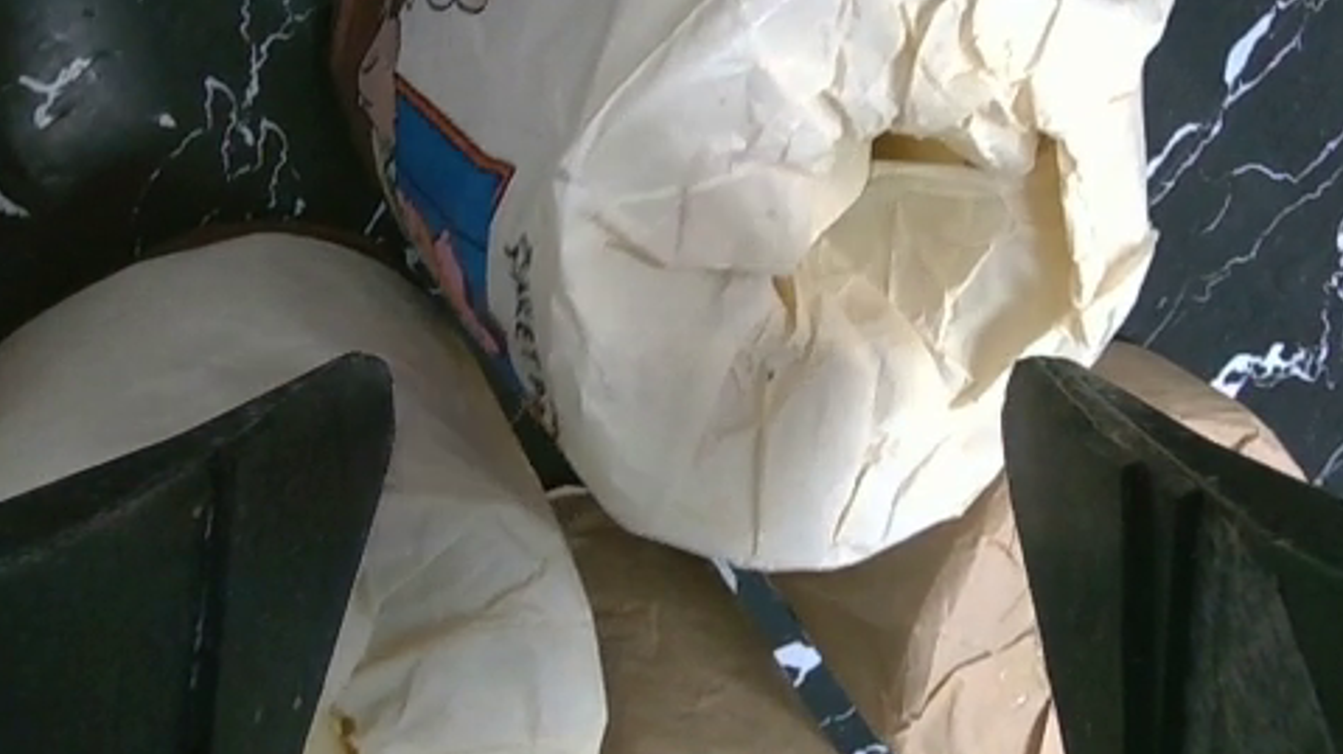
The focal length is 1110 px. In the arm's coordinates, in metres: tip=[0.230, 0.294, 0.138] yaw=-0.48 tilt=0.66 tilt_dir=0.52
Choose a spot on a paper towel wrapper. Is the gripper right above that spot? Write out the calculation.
Paper towel wrapper: at (458, 730)
Spot straight below the gripper: (691, 370)
Gap right in the image ≈ -0.035 m
Gap up in the image ≈ -0.056 m
Image right, in the arm's axes = (cos(yaw), sin(yaw)) = (cos(-0.48), sin(-0.48)) = (0.887, -0.462)
Image up, in the arm's axes = (-sin(yaw), cos(yaw)) = (0.462, 0.887)
Move = gap right · image right + gap up · image up = -0.035 · (0.887, -0.462) + (-0.056) · (0.462, 0.887) = (-0.057, -0.034) m
Goal = tip + move = (0.230, 0.294) + (-0.057, -0.034) = (0.173, 0.260) m
Distance to move = √((-0.057)² + (-0.034)²) = 0.066 m
Lined up (within 0.02 m)? 0.066 ≥ 0.02, so no
